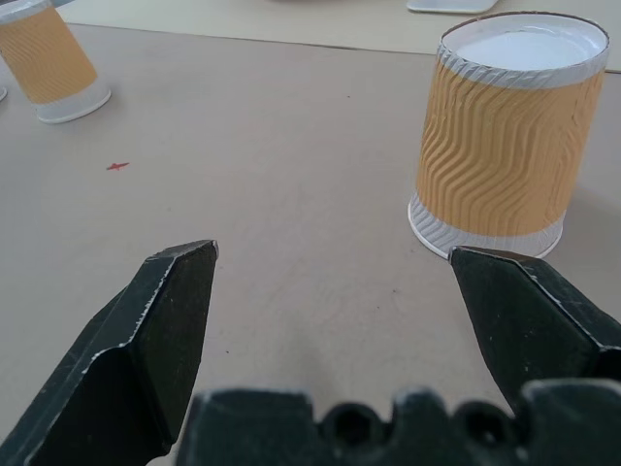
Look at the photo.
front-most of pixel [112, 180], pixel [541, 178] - Pixel [541, 178]
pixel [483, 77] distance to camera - 13.2 centimeters
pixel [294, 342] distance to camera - 15.8 centimeters
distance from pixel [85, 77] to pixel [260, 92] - 16.2 centimeters
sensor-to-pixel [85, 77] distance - 34.3 centimeters
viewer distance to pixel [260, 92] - 32.2 centimeters
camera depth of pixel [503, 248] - 16.3 centimeters
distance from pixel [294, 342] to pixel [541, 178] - 11.4 centimeters
